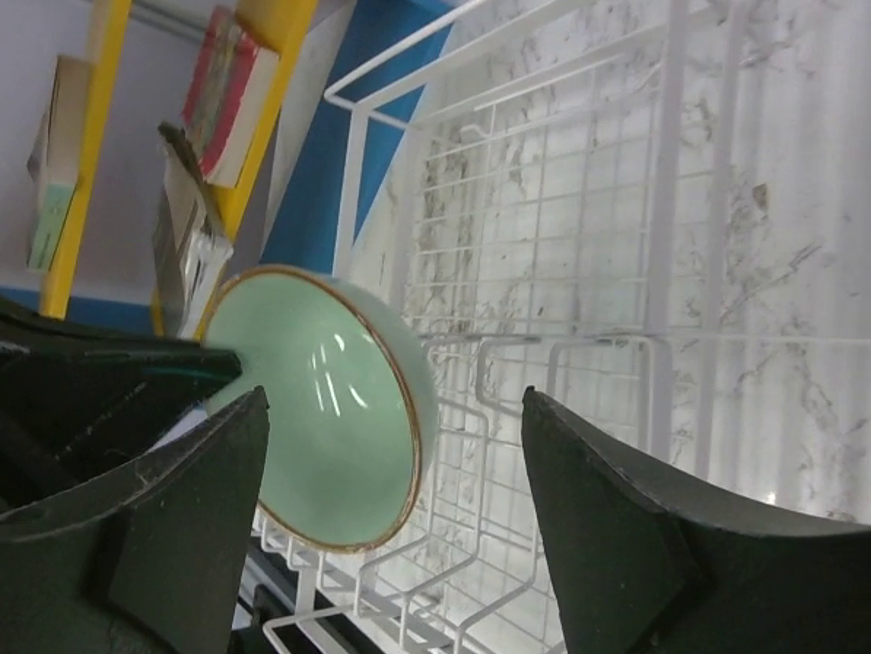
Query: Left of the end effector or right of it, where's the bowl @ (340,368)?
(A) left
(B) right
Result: (A) left
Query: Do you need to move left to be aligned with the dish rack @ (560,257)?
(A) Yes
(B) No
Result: (B) No
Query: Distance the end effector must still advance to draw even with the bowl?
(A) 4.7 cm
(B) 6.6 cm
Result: (B) 6.6 cm
